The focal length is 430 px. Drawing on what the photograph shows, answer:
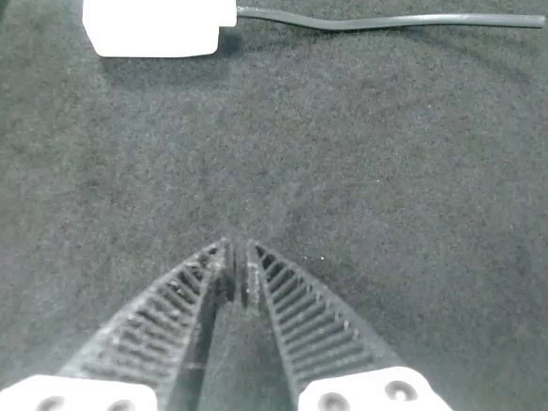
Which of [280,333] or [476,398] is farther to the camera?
[476,398]

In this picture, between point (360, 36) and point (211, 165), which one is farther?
point (360, 36)

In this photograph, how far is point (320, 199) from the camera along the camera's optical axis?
0.540 ft

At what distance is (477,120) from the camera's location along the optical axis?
0.595 ft

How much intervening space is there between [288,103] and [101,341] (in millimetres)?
117

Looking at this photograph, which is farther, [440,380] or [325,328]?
[440,380]

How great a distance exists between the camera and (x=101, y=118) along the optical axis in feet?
0.536

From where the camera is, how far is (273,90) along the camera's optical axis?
0.572 feet

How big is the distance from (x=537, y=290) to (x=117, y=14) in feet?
0.607

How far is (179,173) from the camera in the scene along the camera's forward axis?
161 mm

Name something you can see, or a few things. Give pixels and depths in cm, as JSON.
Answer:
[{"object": "lone white socket", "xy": [154, 14], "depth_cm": 15.0}]

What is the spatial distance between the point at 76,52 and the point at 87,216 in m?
0.068

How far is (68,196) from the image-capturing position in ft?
0.507

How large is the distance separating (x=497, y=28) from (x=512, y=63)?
1.8cm

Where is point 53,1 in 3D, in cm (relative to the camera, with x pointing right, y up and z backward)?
(-9.1, 8.4, -17.3)

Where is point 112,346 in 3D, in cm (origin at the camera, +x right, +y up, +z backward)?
(-3.3, -2.9, -8.9)

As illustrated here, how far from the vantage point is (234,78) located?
174 mm

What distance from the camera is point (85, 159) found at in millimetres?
158
